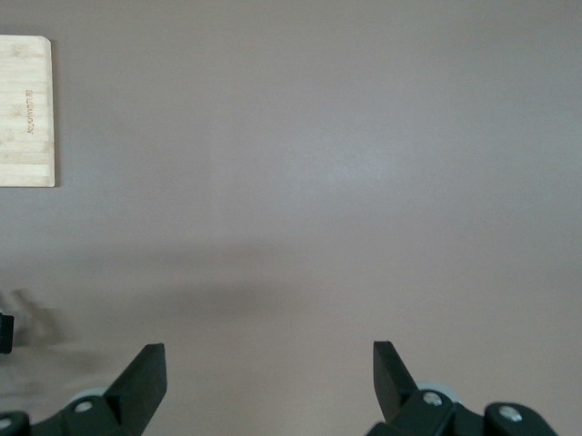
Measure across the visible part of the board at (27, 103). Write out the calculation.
Actual size ≈ 23.9 cm
Edge pixels: (27, 36), (27, 186)
Apparent size = 186 - 36 = 150 px
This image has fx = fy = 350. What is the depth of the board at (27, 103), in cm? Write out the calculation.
Depth = focal length · actual size / apparent size = 350 · 23.9 / 150 = 55.8 cm
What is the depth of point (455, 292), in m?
0.605
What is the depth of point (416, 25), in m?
0.577
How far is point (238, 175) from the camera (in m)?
0.589
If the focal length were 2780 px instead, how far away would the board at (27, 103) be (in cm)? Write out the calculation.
Depth = focal length · actual size / apparent size = 2780 · 23.9 / 150 = 442.9 cm
